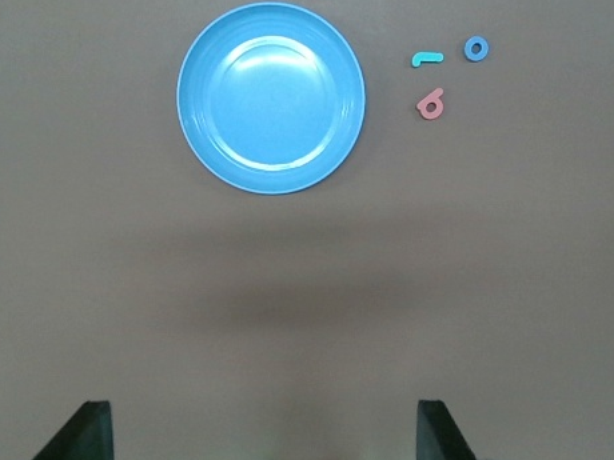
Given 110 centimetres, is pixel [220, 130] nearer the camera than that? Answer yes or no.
Yes

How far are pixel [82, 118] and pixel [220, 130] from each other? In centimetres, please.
15.6 centimetres

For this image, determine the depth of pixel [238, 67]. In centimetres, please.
54.7 centimetres

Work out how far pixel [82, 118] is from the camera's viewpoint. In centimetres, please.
56.6 centimetres

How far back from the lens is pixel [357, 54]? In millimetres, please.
550 millimetres

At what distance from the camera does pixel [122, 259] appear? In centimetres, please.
60.8 centimetres

